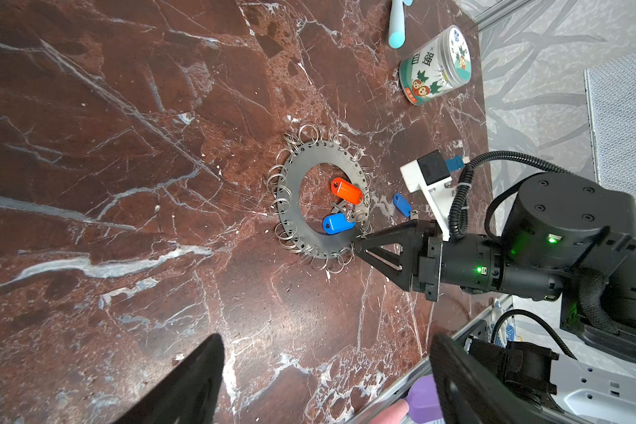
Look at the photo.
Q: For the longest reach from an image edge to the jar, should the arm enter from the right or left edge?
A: Left
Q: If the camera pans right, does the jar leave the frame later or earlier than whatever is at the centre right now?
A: Later
